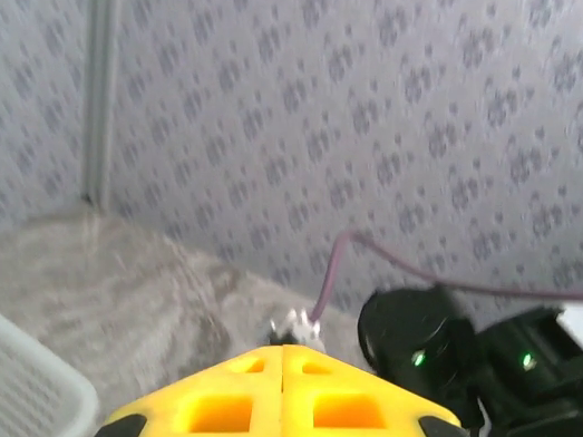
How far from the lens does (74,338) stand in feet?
1.72

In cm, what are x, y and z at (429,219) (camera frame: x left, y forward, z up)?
(-21.1, 67.7, -0.1)

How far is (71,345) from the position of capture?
0.52 meters

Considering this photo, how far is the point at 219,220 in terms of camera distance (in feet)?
2.65

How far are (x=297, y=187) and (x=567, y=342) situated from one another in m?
0.48

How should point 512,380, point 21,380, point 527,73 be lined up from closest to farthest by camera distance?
1. point 512,380
2. point 21,380
3. point 527,73

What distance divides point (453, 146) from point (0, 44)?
657mm

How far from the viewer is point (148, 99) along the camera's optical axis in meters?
0.77

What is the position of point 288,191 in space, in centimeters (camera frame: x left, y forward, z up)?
(0.6, 74.0, 4.6)

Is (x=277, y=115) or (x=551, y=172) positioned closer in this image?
(x=551, y=172)

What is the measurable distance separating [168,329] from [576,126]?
0.60 m

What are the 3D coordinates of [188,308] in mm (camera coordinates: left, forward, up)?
(147, 623, -128)

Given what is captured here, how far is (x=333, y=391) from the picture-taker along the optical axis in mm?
72

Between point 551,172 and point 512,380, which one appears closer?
point 512,380

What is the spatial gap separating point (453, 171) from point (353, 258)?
0.21 meters

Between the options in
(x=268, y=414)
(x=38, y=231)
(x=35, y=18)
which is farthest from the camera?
(x=38, y=231)

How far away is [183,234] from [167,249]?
4.41 inches

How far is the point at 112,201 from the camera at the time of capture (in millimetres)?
879

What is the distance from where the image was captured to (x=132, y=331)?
55.8cm

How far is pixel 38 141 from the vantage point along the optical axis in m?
0.71

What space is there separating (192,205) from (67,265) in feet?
0.82

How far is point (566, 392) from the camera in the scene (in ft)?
0.96

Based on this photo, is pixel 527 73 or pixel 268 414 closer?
pixel 268 414
